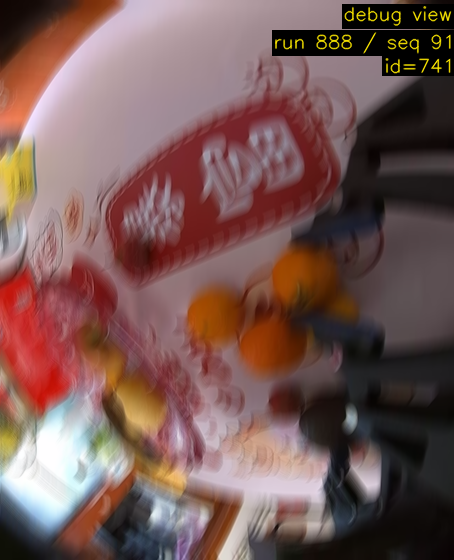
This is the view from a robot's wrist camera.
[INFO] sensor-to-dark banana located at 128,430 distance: 18.2 cm
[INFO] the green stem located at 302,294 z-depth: 11.0 cm
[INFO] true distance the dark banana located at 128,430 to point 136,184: 26.8 cm
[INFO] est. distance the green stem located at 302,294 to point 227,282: 6.7 cm
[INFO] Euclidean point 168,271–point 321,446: 20.0 cm
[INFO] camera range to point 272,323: 13.3 cm
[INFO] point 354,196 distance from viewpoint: 6.7 cm
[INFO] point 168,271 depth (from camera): 17.5 cm
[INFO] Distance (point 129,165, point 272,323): 18.0 cm
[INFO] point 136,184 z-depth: 15.9 cm
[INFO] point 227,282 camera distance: 16.1 cm
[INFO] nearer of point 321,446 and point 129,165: point 321,446
